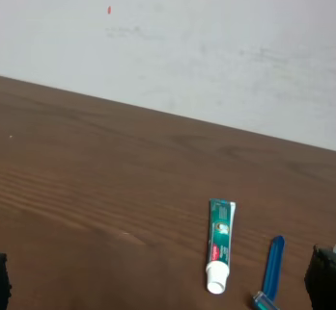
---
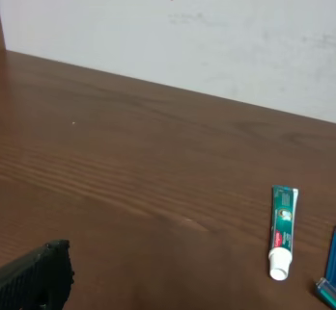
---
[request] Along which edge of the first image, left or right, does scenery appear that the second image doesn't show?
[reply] right
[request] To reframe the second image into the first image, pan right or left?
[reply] right
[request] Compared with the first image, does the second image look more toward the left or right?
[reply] left
